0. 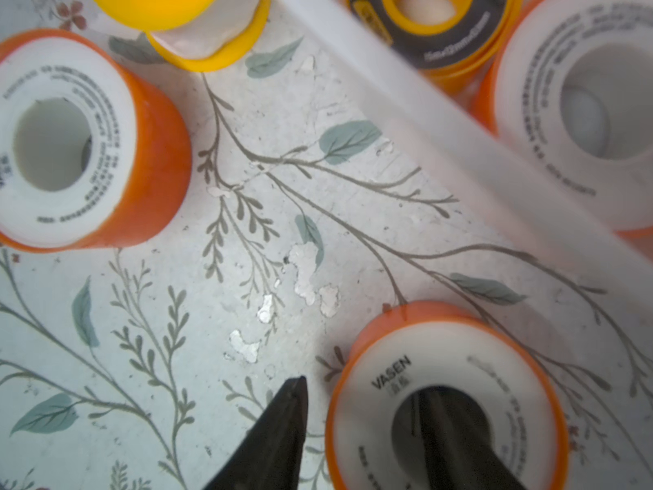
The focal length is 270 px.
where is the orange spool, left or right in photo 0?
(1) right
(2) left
2
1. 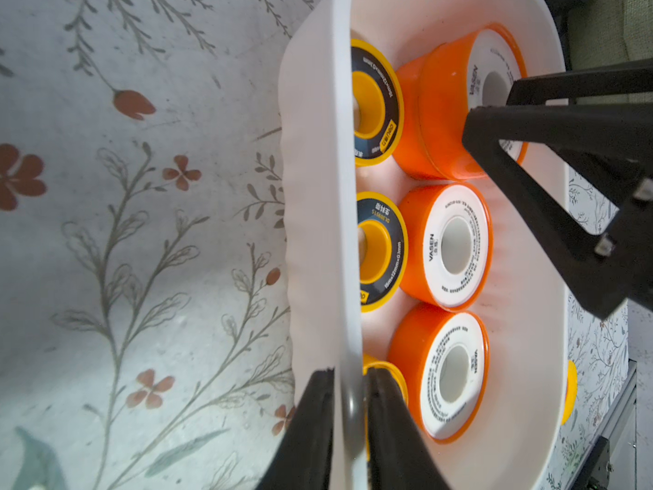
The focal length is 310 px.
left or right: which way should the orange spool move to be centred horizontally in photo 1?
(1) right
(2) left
2
